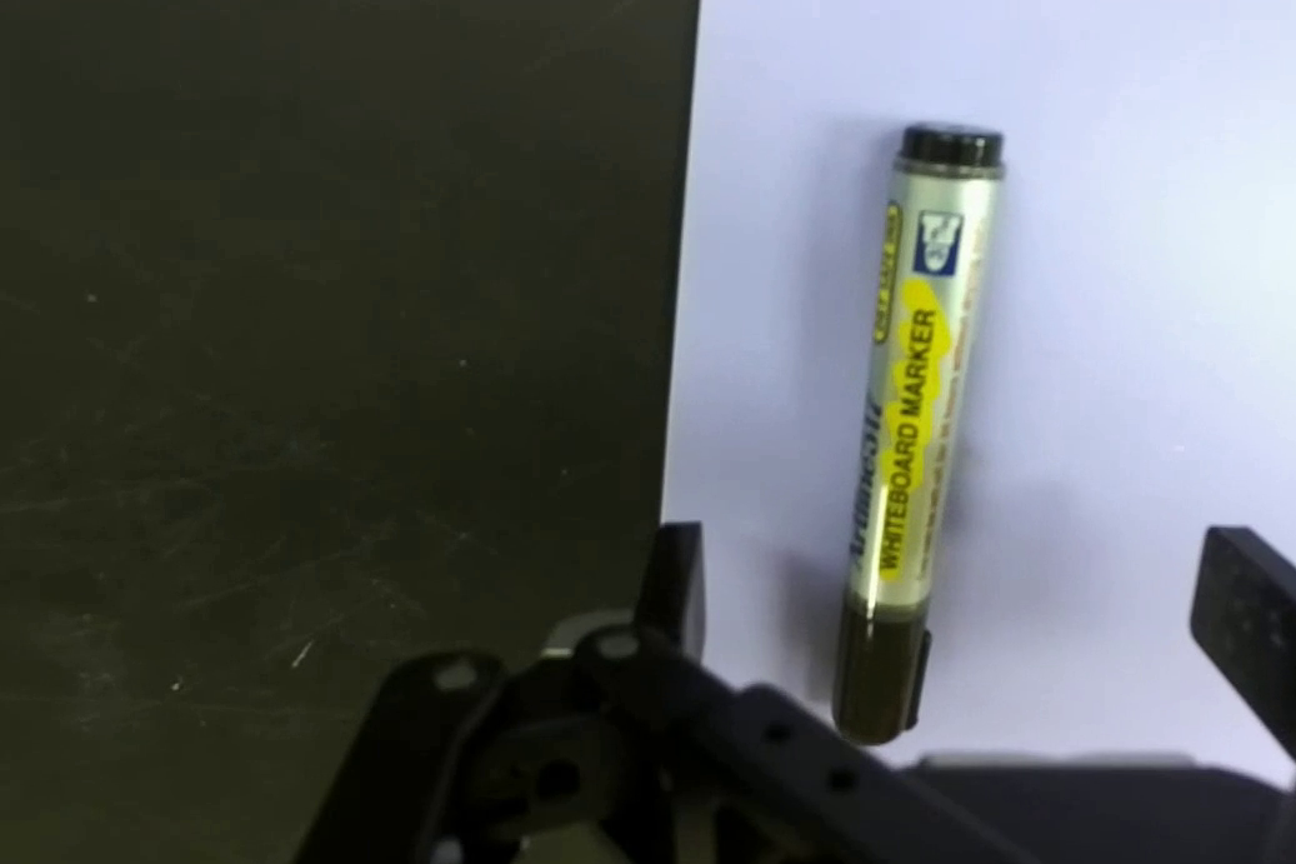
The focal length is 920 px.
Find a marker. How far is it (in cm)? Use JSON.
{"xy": [949, 160], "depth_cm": 15.1}
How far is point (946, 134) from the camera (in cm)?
15.1
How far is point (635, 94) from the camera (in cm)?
15.7
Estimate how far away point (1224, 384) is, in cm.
18.7
